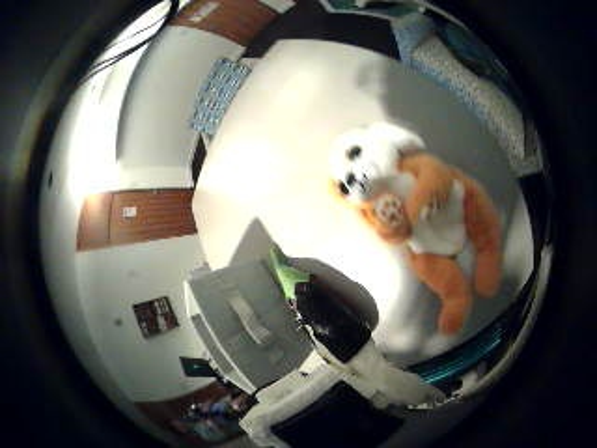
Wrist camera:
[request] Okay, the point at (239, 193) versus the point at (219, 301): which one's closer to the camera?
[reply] It's the point at (219, 301).
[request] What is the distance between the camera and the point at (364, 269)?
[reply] The camera is 17.7 cm from the point at (364, 269).
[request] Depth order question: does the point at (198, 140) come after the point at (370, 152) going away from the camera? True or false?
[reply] true
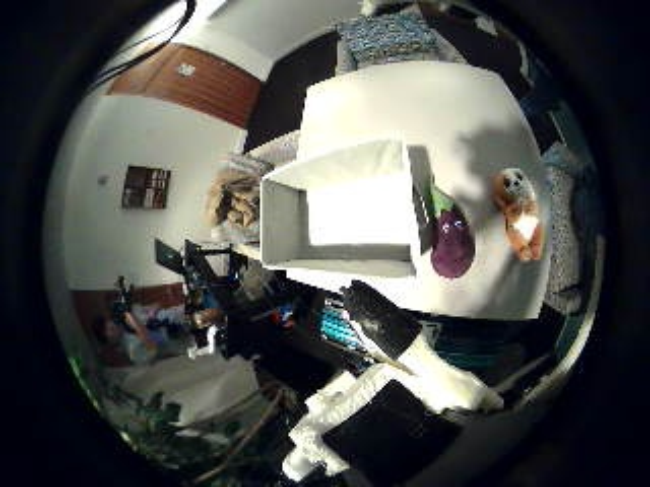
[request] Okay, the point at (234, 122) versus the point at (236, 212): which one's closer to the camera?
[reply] It's the point at (236, 212).
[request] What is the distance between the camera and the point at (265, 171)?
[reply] The camera is 107.5 cm from the point at (265, 171).
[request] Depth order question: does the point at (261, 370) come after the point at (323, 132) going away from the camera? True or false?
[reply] true
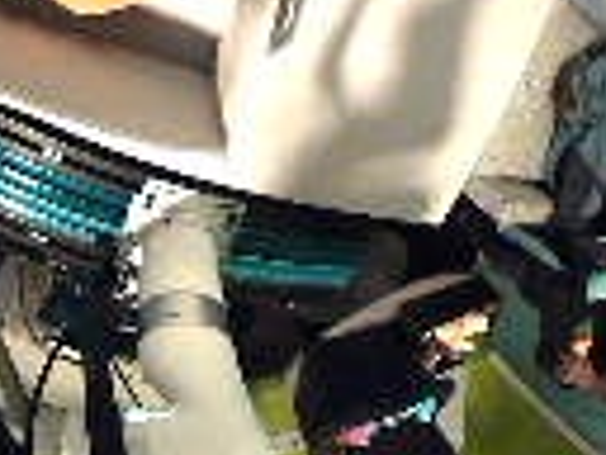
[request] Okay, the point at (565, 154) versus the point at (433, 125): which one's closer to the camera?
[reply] It's the point at (433, 125).
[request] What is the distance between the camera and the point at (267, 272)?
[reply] The camera is 60.1 cm from the point at (267, 272).
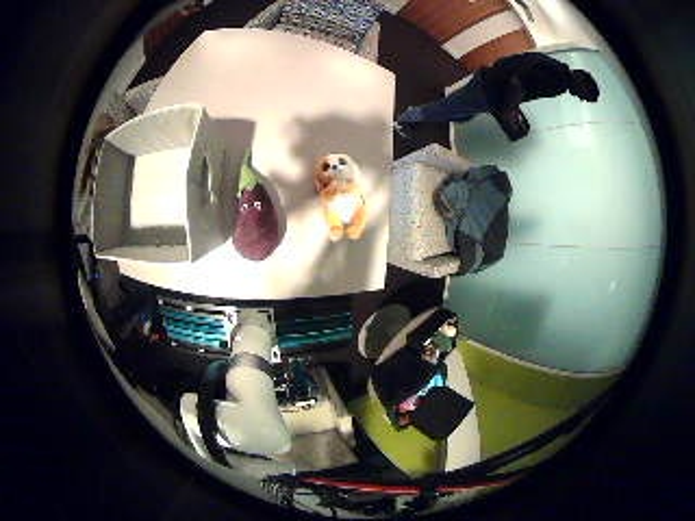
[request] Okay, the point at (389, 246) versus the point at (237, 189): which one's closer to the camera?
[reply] It's the point at (237, 189).
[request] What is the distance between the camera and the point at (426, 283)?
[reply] The camera is 171.0 cm from the point at (426, 283).
